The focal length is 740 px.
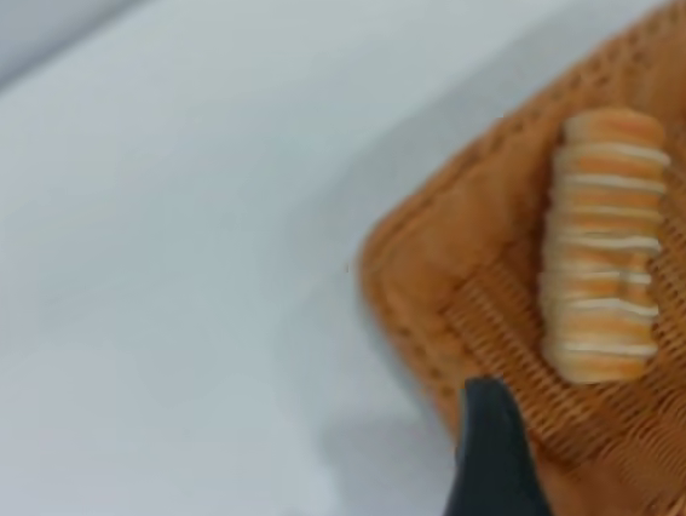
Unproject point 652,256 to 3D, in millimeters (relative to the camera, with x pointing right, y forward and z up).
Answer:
(167, 399, 1)

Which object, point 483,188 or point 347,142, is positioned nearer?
point 483,188

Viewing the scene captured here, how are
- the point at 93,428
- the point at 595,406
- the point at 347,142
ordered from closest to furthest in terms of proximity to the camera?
the point at 595,406 → the point at 93,428 → the point at 347,142

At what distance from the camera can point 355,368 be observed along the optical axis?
45.5 cm

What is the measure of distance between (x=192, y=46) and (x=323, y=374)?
24.6 centimetres

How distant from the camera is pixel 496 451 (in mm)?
100

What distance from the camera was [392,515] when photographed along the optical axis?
431mm

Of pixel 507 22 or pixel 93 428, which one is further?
pixel 507 22

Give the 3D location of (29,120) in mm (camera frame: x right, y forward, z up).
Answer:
(-214, 516, 94)

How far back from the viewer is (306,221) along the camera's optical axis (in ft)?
1.580

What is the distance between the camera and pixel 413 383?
0.450 meters

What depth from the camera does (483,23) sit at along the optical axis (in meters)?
0.508

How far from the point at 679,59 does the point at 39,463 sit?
0.440 meters

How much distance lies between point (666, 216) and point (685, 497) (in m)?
0.177

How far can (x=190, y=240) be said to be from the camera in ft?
1.591

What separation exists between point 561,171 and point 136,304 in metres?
0.273

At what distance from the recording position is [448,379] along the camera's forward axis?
357 millimetres

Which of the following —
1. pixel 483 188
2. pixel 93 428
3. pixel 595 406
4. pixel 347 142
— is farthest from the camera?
pixel 347 142

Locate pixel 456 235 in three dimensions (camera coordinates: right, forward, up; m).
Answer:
(0.065, 0.420, 0.013)

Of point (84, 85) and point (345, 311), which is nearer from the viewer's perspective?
point (345, 311)

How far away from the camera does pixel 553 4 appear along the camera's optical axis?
50.7 cm

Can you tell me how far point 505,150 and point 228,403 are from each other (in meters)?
0.224

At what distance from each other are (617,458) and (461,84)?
0.255 m
